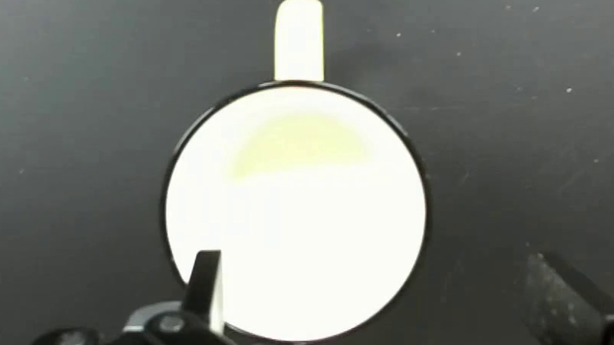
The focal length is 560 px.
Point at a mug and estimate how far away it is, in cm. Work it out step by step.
Pixel: (295, 194)
Edge pixels: (205, 112), (414, 267)
Size in the image = sqrt((414 - 205)**2 + (267 - 112)**2) = 260 px
Physical size ~ 8.5 cm
Depth = focal length * physical size / size in the image = 560 * 8.5 / 260 = 18.3 cm
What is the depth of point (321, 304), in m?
0.186
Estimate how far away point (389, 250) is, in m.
0.184
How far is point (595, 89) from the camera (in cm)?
25.4
